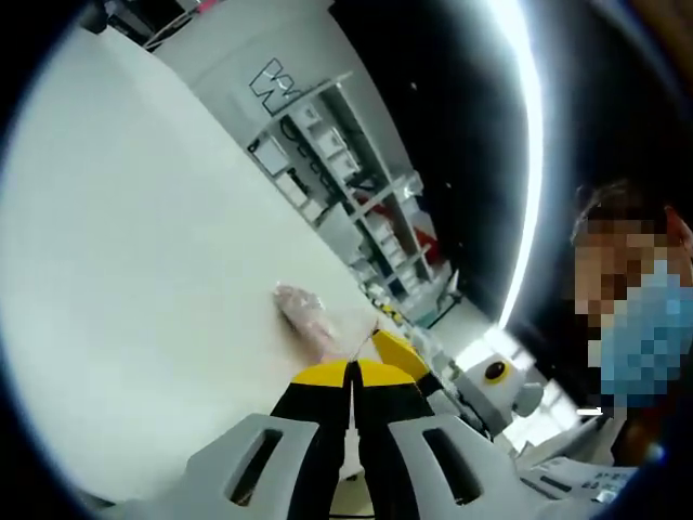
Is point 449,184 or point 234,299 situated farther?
point 449,184

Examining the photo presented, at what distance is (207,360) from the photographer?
0.335ft

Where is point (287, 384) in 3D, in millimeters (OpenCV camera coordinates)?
(-49, 95, 155)

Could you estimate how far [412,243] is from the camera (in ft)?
13.312

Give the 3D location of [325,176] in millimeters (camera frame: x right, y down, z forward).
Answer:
(-354, -1165, 2990)

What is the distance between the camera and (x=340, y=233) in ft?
5.484

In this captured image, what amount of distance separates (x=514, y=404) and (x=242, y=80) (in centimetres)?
300.6

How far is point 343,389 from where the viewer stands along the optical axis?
83mm

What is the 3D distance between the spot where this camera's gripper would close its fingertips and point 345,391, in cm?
4.2

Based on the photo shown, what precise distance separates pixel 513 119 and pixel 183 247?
2644 millimetres

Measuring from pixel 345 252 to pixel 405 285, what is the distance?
2916 millimetres

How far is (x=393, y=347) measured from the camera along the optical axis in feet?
0.596

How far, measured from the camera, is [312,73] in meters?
2.088

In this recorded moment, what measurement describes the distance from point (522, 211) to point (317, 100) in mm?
2965

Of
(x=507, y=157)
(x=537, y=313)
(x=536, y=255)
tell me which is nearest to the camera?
(x=507, y=157)

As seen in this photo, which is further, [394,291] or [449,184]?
[394,291]

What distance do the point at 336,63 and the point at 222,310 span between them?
322.6cm

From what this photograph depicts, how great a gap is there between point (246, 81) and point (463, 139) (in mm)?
2688

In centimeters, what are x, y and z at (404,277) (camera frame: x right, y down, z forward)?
(102.5, 32.2, 435.4)

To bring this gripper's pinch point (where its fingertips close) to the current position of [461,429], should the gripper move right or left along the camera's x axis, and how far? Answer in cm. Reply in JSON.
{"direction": "right", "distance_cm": 3.7}

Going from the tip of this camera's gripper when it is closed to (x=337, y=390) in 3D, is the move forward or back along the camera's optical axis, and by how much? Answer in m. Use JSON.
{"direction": "back", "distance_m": 0.043}

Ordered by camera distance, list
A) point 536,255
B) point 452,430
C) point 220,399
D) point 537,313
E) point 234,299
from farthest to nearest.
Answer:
1. point 537,313
2. point 536,255
3. point 234,299
4. point 220,399
5. point 452,430

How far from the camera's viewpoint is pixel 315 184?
3072 millimetres

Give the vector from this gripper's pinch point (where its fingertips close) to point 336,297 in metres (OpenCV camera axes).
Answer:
(-0.036, 0.041, 0.455)

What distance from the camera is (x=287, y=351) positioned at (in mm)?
192

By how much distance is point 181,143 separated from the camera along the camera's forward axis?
0.262 metres

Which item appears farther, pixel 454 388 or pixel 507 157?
pixel 507 157
